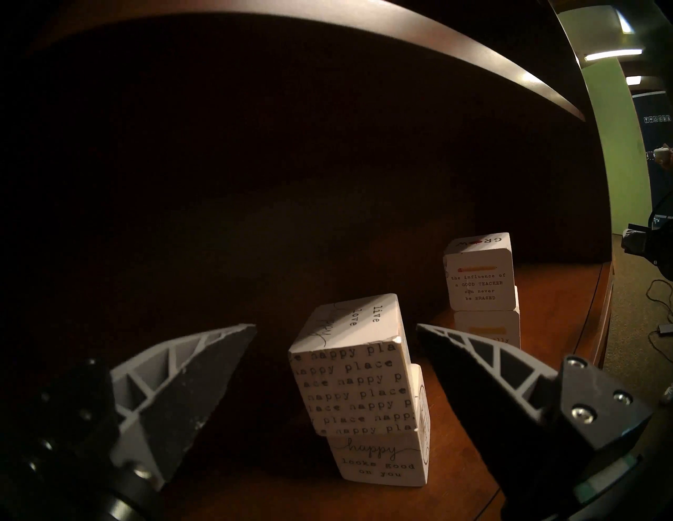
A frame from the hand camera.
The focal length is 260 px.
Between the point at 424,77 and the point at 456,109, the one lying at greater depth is the point at 456,109.
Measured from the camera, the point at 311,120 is 144 millimeters away.
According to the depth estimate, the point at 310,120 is 143 millimeters from the camera.
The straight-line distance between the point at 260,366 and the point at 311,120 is 311 millimeters.
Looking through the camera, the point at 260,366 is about 336 millimeters away.
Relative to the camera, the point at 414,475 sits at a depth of 180 millimeters.
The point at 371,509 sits 173 millimeters from the camera.
